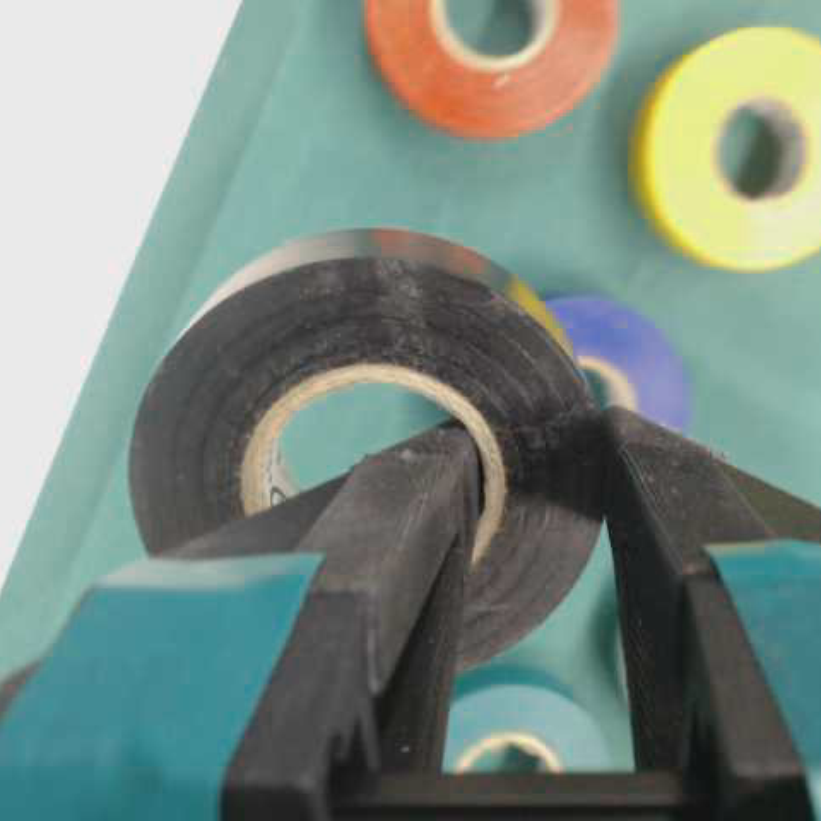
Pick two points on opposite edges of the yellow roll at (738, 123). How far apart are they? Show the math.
Physical span: about 7.4 cm
Endpoints: (696, 51), (813, 251)
Apparent span = sqrt((813 - 696)^2 + (251 - 51)^2) = 232 px
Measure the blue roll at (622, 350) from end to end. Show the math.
Physical span: about 5.6 cm
Endpoints: (578, 296), (685, 428)
Apparent span = sqrt((685 - 578)^2 + (428 - 296)^2) = 170 px
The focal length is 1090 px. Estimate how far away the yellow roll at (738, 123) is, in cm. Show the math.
Distance from the camera = focal length * physical span / apparent span = 1090 * 7.4 / 232 = 34.8 cm
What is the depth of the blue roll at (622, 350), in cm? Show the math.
Distance from the camera = focal length * physical span / apparent span = 1090 * 5.6 / 170 = 35.9 cm
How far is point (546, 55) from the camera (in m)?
0.328
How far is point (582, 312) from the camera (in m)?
0.343
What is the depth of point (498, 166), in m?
0.348
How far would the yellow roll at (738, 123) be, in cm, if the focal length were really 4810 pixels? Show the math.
Distance from the camera = focal length * physical span / apparent span = 4810 * 7.4 / 232 = 153.4 cm
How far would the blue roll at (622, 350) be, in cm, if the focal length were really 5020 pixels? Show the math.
Distance from the camera = focal length * physical span / apparent span = 5020 * 5.6 / 170 = 165.4 cm
